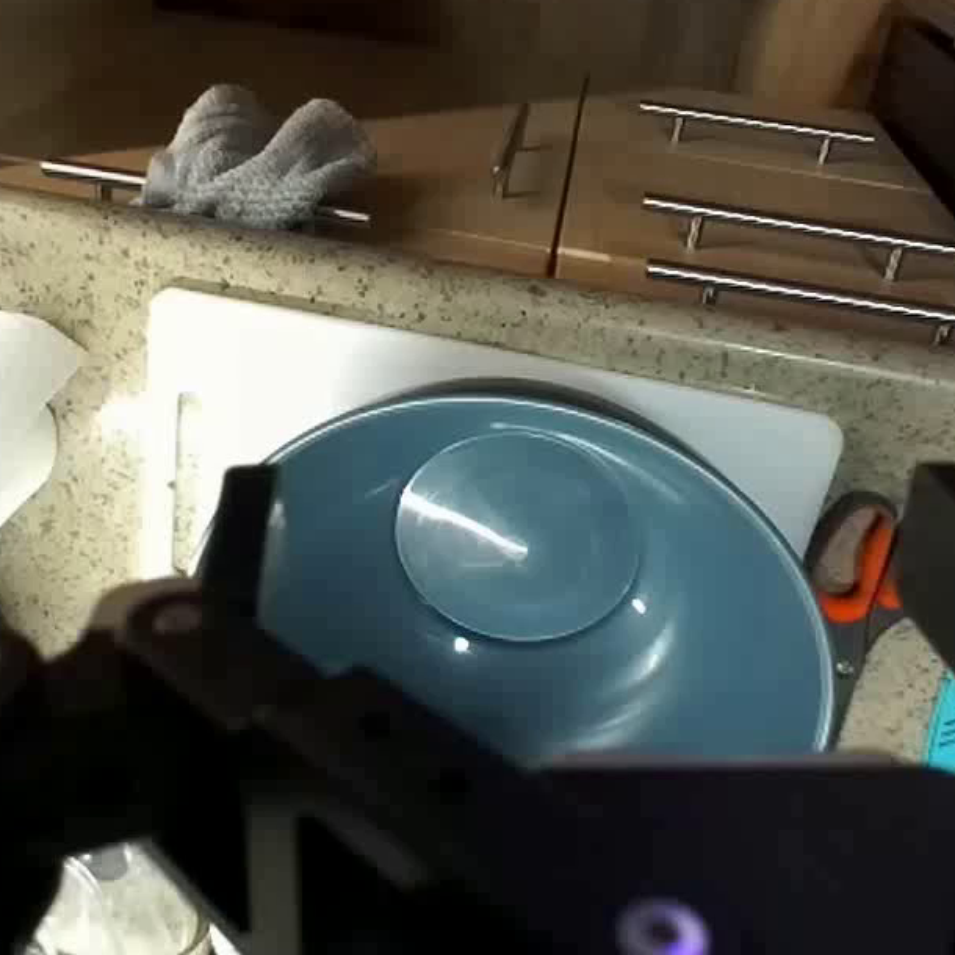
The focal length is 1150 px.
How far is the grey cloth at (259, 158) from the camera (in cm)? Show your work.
Actual span ≈ 11.6 cm
Edges: (169, 144), (361, 175)
Span in pixels = √((361 − 169)² + (175 − 144)²) = 194 px
Depth = focal length × actual span / span in pixels = 1150 × 11.6 / 194 = 68.8 cm
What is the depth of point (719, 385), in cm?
58.2
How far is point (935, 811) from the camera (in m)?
0.092
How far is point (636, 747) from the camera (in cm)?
61.5
